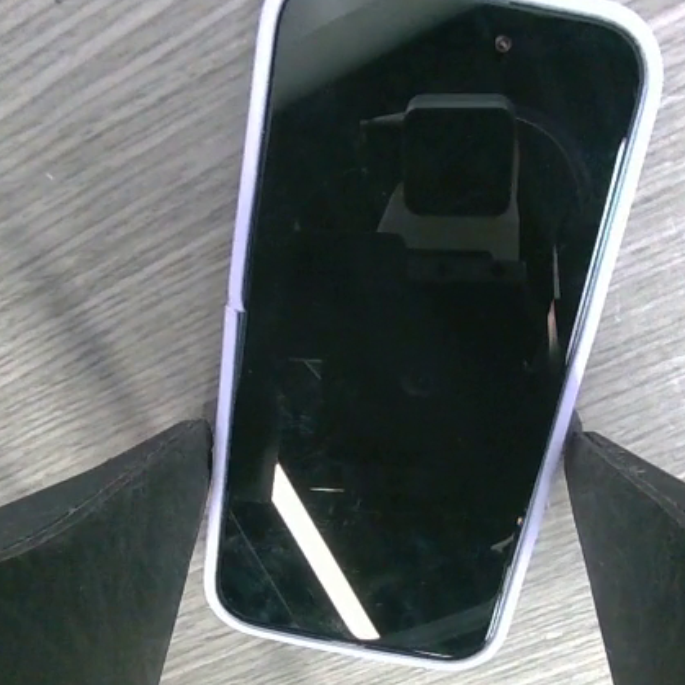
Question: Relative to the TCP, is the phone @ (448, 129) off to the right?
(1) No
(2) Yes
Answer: 2

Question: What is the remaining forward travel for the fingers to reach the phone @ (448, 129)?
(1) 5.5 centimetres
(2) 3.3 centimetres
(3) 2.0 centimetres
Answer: 2

